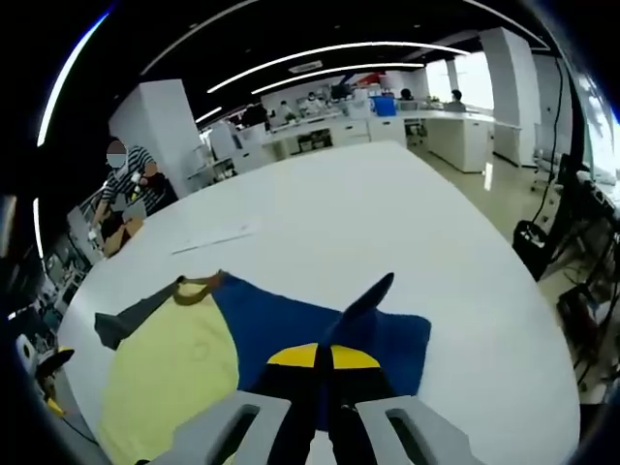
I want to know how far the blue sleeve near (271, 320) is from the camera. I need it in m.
Approximately 0.230 metres
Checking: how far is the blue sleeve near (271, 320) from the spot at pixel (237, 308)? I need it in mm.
Approximately 59 millimetres
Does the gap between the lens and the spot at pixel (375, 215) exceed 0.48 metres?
No
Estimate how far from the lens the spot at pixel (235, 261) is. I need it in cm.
Approximately 35.1 centimetres
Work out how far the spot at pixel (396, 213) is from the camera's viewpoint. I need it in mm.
Approximately 336 millimetres
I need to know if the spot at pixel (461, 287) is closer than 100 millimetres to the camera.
No
